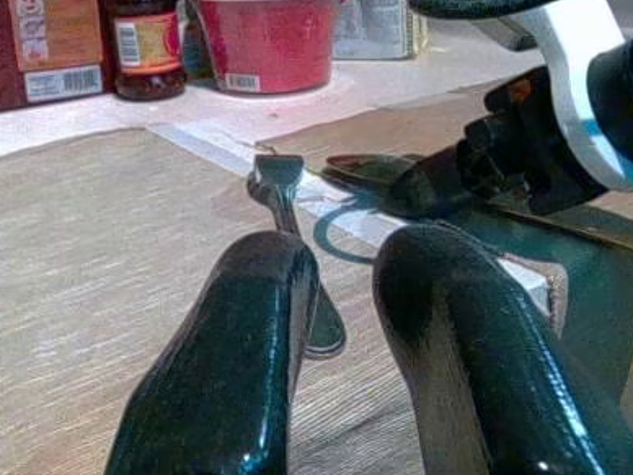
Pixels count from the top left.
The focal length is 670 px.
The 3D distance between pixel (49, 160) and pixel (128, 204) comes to 9.7 centimeters.
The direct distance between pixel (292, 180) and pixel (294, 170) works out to 0.7 centimeters.
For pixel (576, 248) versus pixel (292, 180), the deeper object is pixel (292, 180).
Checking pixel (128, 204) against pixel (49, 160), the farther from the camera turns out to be pixel (49, 160).
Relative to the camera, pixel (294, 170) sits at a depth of 34.6 centimeters.
